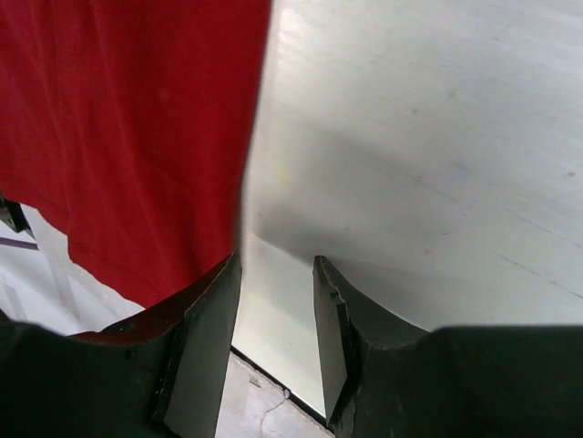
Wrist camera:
Please tell me the depth of the spot at pixel (301, 77) as seen from the camera. Measure in inches.
=> 4.4
Which of the spot at pixel (457, 338) or the spot at pixel (438, 187) is the shorter distance from the camera?
=> spot at pixel (457, 338)
Tell me the distance from the viewpoint to the spot at pixel (47, 18). Measure in inches.
=> 6.4
Measure the spot at pixel (47, 18) to the spot at pixel (480, 294), straight line. Measure in inches.
=> 8.4
Please compare the spot at pixel (165, 297) and the spot at pixel (480, 294) and say which is nearer to the camera.
=> spot at pixel (480, 294)
How far back from the lens is the spot at pixel (369, 296) (inches)?
=> 5.6
